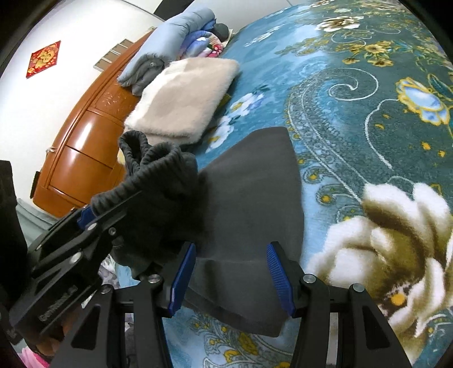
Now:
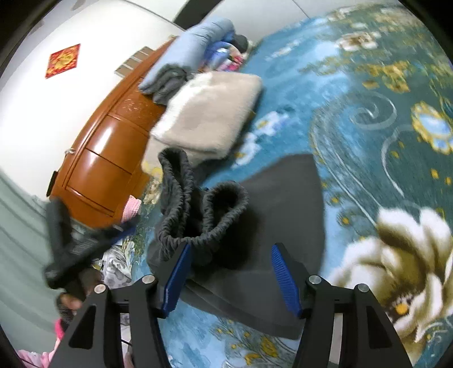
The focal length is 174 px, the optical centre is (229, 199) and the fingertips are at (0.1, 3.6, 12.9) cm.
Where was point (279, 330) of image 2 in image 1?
[264, 329]
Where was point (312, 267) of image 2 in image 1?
[293, 254]
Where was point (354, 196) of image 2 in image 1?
[335, 171]
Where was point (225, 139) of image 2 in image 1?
[198, 123]
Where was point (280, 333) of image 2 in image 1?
[265, 332]
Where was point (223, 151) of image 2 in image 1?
[196, 135]
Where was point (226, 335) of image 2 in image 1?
[203, 329]
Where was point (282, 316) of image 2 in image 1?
[265, 312]
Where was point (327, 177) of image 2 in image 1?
[304, 153]
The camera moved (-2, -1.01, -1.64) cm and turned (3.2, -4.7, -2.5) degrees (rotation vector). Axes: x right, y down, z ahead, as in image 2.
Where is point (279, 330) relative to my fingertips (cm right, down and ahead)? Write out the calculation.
Same point in image 1: (264, 329)
Lens distortion: too large to triangulate
Depth by eye ≈ 11.5 cm
Right of the camera ≈ 4.3 cm
Down from the camera ≈ 11.3 cm
Offset = (right, down, depth) - fingertips = (4.3, 11.3, 11.5) - (0.1, 3.6, 12.9) = (4.2, 7.7, -1.4) cm
Between the fingers? no
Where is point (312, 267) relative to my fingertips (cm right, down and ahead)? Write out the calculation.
Same point in image 1: (293, 254)
Lens distortion: too large to triangulate
Depth by eye ≈ 13.9 cm
Right of the camera ≈ 7.7 cm
Down from the camera ≈ 6.2 cm
Offset = (right, down, depth) - fingertips = (7.7, 6.2, 13.9) - (0.1, 3.6, 12.9) = (7.6, 2.6, 1.0) cm
Between the fingers? no
